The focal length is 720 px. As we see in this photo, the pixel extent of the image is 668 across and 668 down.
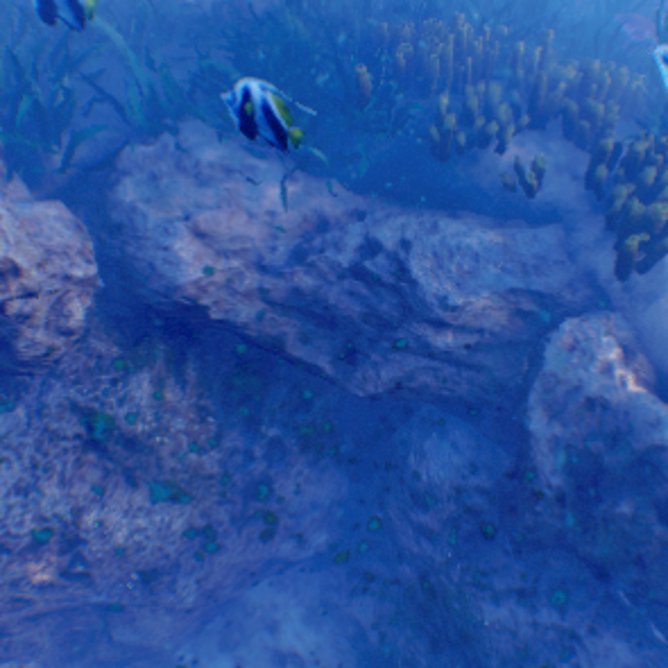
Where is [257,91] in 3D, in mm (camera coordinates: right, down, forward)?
(-455, -1509, 4553)

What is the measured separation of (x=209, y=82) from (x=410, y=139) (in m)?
2.40

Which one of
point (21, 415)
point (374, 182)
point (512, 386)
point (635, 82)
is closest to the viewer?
point (21, 415)

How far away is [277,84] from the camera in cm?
853

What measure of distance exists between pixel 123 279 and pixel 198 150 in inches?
66.4

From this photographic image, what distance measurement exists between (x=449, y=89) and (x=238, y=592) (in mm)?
6938

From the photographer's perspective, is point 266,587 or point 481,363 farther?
point 266,587

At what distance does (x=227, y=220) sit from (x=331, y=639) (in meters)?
5.97

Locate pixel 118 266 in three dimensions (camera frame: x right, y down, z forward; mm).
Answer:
(-2070, -678, 7393)

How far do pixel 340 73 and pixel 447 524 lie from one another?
5428mm

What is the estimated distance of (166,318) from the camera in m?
7.56

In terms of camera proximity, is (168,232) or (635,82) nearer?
(168,232)

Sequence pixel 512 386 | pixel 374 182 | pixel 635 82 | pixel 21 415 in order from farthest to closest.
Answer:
pixel 635 82, pixel 374 182, pixel 512 386, pixel 21 415

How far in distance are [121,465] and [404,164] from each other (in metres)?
4.45

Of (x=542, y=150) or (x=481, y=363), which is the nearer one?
(x=481, y=363)

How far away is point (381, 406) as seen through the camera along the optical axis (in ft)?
29.1

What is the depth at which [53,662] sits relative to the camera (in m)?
8.60

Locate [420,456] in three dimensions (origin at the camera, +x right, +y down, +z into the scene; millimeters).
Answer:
(1022, 1396, 8288)

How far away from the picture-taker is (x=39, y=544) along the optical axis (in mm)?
7196

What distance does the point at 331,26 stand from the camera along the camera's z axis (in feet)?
32.3

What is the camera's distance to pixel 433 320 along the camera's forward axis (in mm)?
7141

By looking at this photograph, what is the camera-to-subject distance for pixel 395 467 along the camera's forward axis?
8782 mm

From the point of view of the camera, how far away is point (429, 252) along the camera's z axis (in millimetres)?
7240
